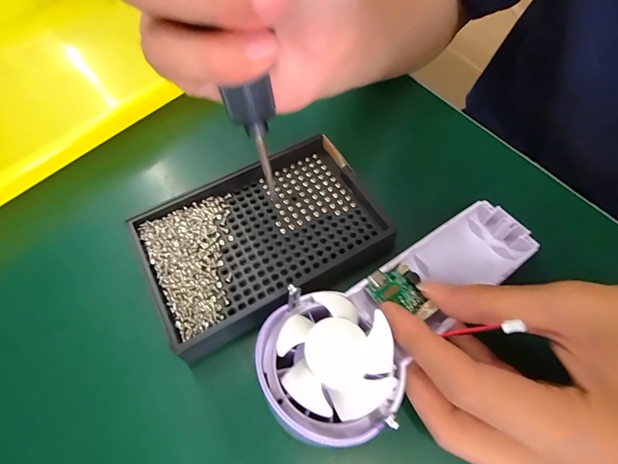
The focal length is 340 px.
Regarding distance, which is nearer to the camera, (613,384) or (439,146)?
(613,384)

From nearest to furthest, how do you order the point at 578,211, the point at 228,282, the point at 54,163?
the point at 228,282 < the point at 578,211 < the point at 54,163

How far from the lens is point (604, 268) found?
0.218m

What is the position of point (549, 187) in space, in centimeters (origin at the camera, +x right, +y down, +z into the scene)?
(18.4, -3.4, 25.7)

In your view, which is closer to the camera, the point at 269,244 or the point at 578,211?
the point at 269,244

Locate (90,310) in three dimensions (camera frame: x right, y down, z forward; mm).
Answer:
(-332, 119, 510)

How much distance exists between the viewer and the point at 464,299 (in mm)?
154

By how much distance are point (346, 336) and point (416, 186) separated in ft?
0.681

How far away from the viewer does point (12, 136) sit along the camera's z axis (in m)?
0.391

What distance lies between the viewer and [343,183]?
22.1cm

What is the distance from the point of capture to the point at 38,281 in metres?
0.476

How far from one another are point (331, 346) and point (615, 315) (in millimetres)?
104

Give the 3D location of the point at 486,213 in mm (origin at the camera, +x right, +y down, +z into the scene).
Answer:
(112, -12, 211)

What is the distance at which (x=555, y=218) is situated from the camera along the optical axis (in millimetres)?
249

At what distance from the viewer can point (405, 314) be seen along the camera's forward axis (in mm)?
150

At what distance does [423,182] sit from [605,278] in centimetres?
14.6

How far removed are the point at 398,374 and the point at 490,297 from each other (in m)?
0.053

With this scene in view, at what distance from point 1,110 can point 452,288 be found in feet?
1.592

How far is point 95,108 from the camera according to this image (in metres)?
0.432

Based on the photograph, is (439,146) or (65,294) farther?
(65,294)

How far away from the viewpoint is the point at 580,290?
13.5cm

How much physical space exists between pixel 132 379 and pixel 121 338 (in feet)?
0.211

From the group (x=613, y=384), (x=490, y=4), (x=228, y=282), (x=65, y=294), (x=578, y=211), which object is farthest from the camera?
(x=65, y=294)
